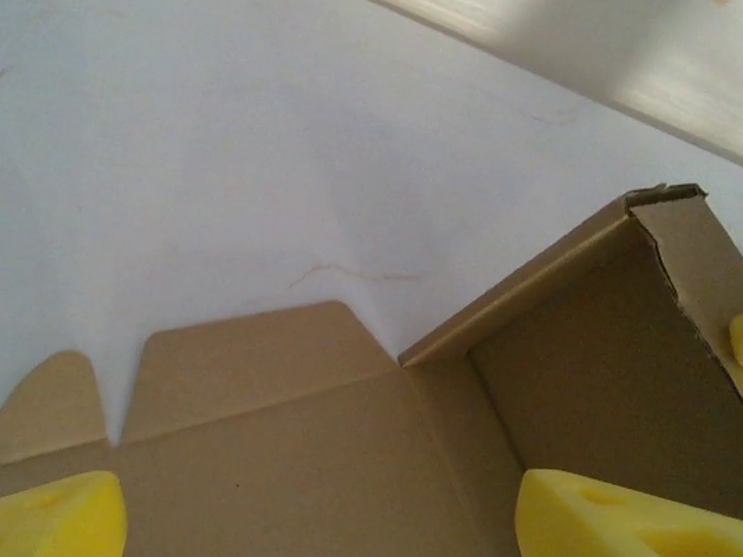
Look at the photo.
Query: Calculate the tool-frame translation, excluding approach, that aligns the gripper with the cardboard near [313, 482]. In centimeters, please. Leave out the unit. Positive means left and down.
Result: (0.2, 12.3)
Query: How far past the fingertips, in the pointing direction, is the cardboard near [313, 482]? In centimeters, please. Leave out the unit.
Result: 12.9
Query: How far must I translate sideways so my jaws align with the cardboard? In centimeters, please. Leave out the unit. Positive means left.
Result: 0.2
